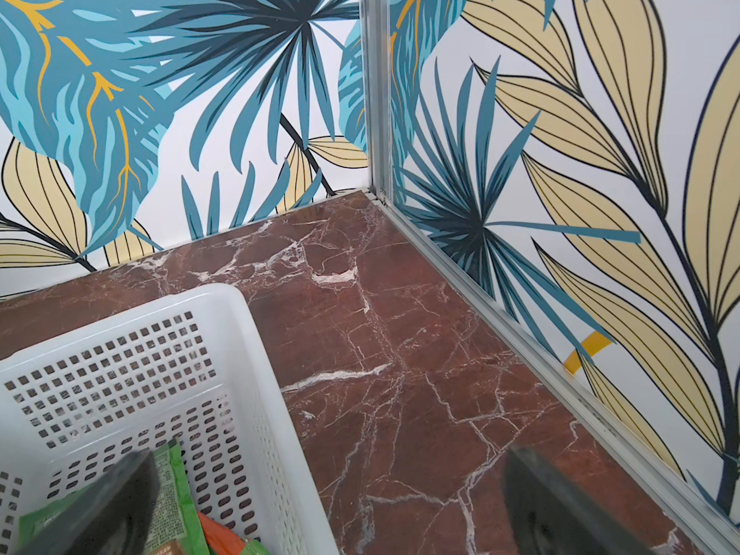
estimated depth of the spot at (155, 426) ... 0.36 m
distance the spot at (683, 168) to the spot at (263, 167) ... 0.54 m
depth of the spot at (263, 167) ... 0.62 m
the spot at (250, 522) depth estimate ... 0.30 m
